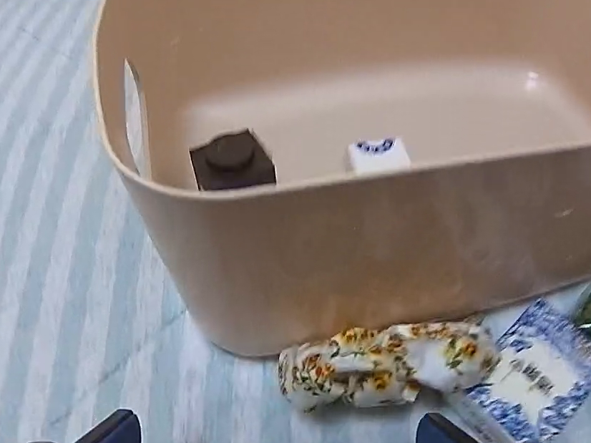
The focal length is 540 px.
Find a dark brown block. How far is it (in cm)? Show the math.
Position in the image: (233, 159)
Endpoints: (193, 171), (268, 154)
Apparent size = √((268 - 193)² + (171 - 154)²) = 77 px
Physical size ≈ 3.6 cm
Depth = focal length · physical size / apparent size = 540 · 3.6 / 77 = 25.2 cm
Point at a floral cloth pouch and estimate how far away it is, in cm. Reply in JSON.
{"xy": [380, 368], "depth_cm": 17.3}
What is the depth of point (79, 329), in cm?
23.7
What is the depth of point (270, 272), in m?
0.163
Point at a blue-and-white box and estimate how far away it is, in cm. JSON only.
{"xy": [533, 383], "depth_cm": 19.6}
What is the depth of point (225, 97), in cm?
31.6
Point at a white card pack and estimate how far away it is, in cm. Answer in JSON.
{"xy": [378, 154], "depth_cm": 27.8}
